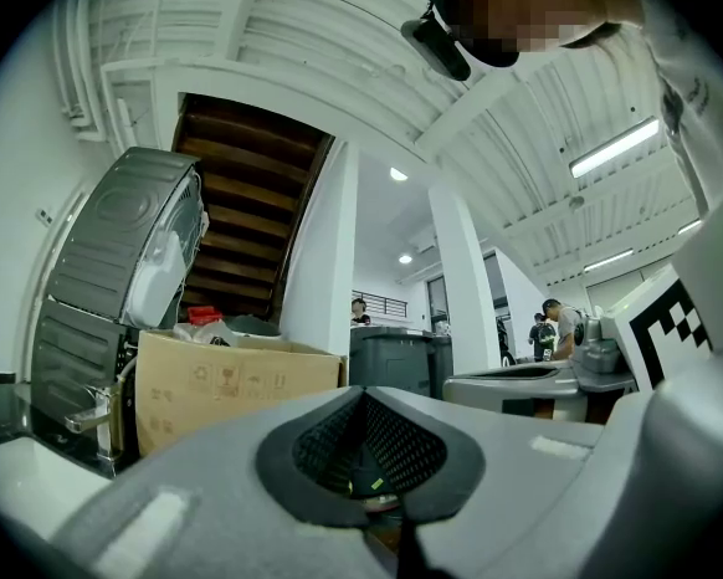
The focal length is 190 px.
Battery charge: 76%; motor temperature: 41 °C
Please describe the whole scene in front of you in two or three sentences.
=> I see a bright room with white walls, a ribbed white ceiling and strip lights, with the underside of brown wooden stairs behind a full cardboard box. Dark grey appliances are stacked on the left, and dark bins stand beyond the white pillars. Several people are around the room, and a device with a black and white checkered marker is on the right.
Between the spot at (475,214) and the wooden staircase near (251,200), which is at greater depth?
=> The spot at (475,214)
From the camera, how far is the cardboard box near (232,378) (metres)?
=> Roughly 0.34 meters
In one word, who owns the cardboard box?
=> Unknown
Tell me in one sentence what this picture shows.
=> It is a wide-angle view of a white indoor workspace, with a grey gripper up close, a cardboard box, stacked dark grey appliances and a few people.
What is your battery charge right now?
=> It is 76%.
